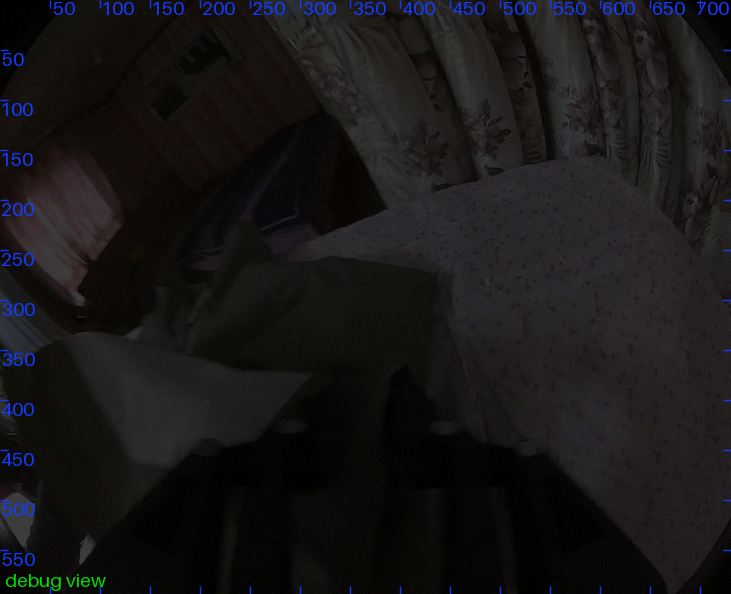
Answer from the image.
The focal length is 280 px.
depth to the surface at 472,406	0.13 m
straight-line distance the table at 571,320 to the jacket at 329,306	0.16 m
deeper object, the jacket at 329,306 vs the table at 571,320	The jacket
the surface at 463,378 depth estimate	0.15 m
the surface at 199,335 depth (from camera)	0.25 m
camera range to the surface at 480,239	0.20 m
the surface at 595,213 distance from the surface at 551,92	0.15 m
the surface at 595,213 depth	0.16 m
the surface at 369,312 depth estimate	0.19 m
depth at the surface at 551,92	0.19 m
